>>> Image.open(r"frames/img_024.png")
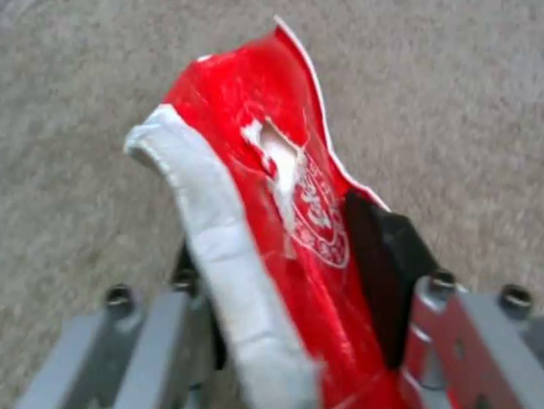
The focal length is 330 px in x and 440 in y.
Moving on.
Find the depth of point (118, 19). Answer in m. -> 0.203 metres from the camera.
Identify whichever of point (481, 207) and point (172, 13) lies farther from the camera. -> That's point (172, 13).
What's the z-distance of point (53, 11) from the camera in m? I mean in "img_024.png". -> 0.204 metres from the camera.
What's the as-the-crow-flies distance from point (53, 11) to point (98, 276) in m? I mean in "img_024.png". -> 0.150 metres or so.
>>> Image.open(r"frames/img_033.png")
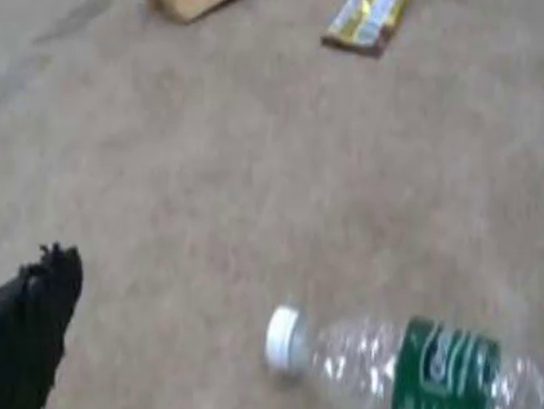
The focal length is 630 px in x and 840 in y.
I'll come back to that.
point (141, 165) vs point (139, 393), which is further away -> The farther one is point (141, 165).
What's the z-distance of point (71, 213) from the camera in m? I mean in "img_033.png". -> Approximately 0.584 metres.
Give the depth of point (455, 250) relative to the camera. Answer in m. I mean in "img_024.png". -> That's 0.145 metres.
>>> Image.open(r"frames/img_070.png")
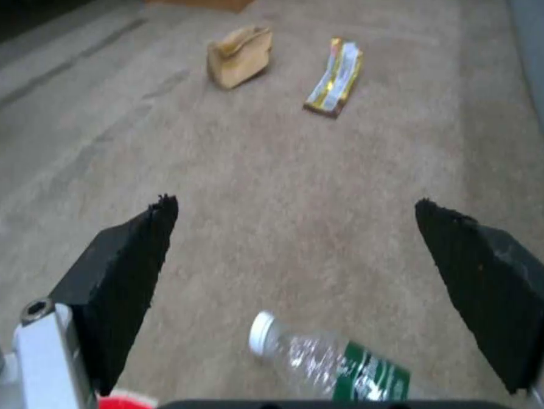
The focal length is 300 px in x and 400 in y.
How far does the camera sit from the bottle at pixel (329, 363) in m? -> It's roughly 0.262 metres from the lens.
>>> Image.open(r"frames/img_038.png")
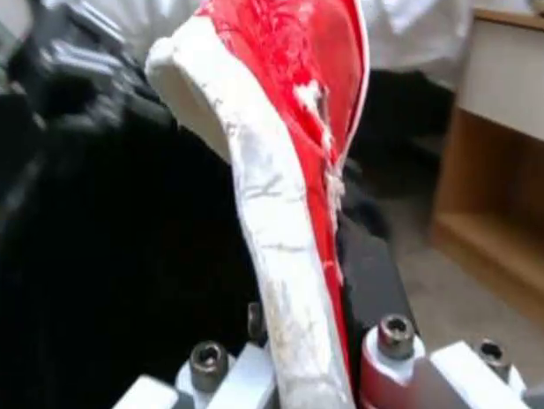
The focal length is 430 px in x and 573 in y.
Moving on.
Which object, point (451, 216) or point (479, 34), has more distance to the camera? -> Point (451, 216) is farther.
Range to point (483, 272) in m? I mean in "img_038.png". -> Around 0.990 metres.
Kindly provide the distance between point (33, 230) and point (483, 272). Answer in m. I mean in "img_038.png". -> Around 0.958 metres.
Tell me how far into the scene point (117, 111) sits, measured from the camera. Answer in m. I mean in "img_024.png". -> Looks like 0.171 metres.
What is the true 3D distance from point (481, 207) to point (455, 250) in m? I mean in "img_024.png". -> Straight line: 0.026 metres.
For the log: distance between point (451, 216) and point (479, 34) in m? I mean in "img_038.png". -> roughly 0.350 metres
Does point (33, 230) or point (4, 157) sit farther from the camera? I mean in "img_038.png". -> I think point (4, 157).
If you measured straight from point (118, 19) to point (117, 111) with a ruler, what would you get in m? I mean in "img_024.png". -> ~0.061 metres
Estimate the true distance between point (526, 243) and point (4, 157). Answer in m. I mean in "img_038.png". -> roughly 1.085 metres
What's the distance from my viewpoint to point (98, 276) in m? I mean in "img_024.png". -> I'd say 0.131 metres.
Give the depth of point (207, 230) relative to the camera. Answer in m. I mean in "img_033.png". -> The depth is 0.555 metres.
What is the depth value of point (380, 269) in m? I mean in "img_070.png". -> I'd say 0.380 metres.
